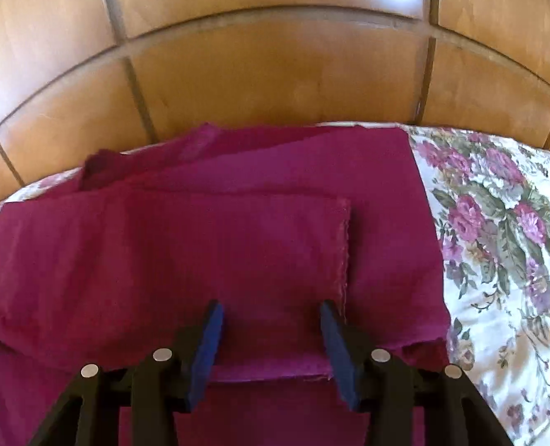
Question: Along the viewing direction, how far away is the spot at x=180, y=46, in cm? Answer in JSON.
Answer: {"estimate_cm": 24.2}

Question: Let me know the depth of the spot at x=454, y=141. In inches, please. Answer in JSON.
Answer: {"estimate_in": 9.4}

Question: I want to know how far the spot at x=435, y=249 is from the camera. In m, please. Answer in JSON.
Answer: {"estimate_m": 0.121}

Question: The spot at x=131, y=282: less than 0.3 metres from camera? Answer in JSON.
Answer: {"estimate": true}

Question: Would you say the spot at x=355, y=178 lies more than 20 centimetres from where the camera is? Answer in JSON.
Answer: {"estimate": false}

